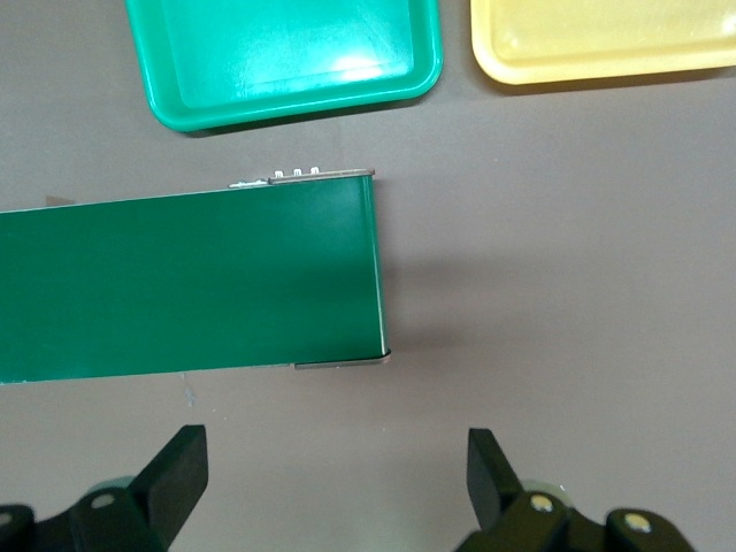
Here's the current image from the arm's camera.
- If the end effector wanted to touch the yellow tray seen at x=527, y=40, how should it shift along each of its own axes?
- 0.147 metres right, 0.236 metres up and 0.241 metres forward
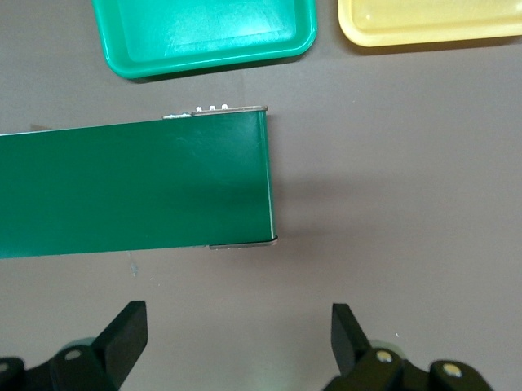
- If the end effector wanted to touch the yellow tray seen at x=370, y=22, how should it shift along each of its own axes?
- 0.142 metres right, 0.243 metres up and 0.239 metres forward
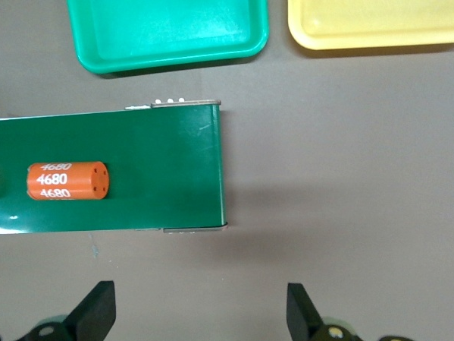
- If the end effector wanted to touch the yellow tray seen at x=321, y=24, how should it shift along each of its own axes?
- 0.142 metres right, 0.240 metres up and 0.245 metres forward
